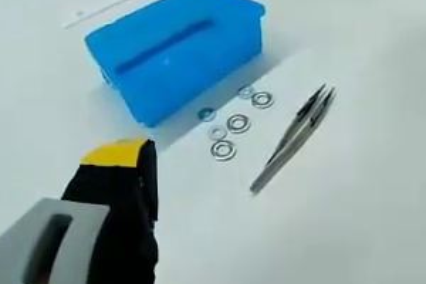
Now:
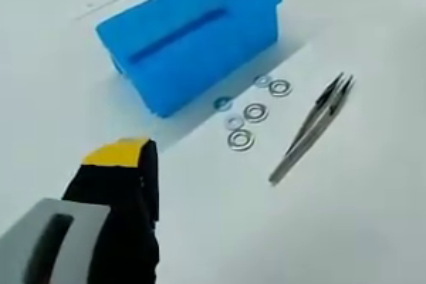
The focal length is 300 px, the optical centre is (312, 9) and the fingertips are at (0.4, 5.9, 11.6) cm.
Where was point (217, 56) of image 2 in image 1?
[202, 67]
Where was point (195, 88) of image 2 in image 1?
[180, 99]
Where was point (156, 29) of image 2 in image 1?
[143, 39]
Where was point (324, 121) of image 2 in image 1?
[305, 132]
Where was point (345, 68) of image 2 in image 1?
[327, 80]
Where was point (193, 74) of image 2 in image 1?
[178, 85]
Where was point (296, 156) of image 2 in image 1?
[276, 167]
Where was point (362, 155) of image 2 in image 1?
[343, 166]
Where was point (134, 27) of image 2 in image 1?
[121, 38]
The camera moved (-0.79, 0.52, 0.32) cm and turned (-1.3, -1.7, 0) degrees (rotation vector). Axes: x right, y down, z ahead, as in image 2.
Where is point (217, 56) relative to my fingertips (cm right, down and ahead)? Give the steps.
In image 1: (202, 67)
Lens distortion: small
With the camera's turn undone = (202, 67) rotated by (1.3, 1.7, 0) degrees = (212, 59)
Disparity in x = 212 - 217 = -5 px, too small to triangulate
Estimated depth ≈ 25.5 cm
Right of the camera ≈ -8.4 cm
Down from the camera ≈ 4.1 cm
Offset = (right, down, depth) - fingertips = (-8.4, 4.1, 25.5) - (0.4, 5.9, 11.6) = (-8.8, -1.8, 13.9) cm
Between the fingers? no
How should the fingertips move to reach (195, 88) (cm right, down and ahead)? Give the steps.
In image 1: (180, 99)
Lens distortion: too large to triangulate
Estimated depth ≈ 24.2 cm
Right of the camera ≈ -10.3 cm
Down from the camera ≈ 6.9 cm
Offset = (right, down, depth) - fingertips = (-10.3, 6.9, 24.2) - (0.4, 5.9, 11.6) = (-10.7, 1.0, 12.6) cm
Between the fingers? no
